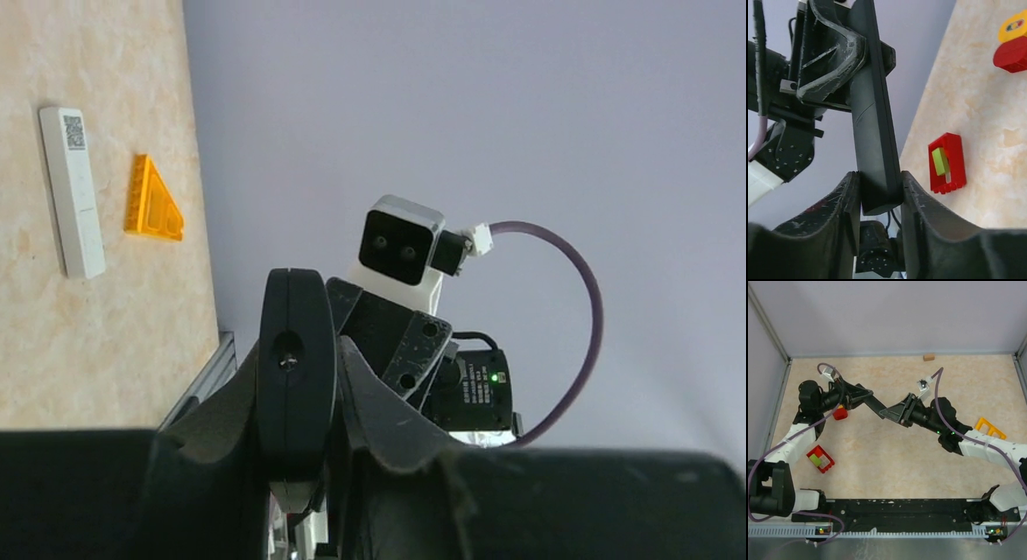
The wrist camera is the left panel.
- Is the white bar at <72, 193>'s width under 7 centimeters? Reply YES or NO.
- YES
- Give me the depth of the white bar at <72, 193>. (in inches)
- ~17.1 inches
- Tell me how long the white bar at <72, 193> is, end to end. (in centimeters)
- ~14.7 centimeters
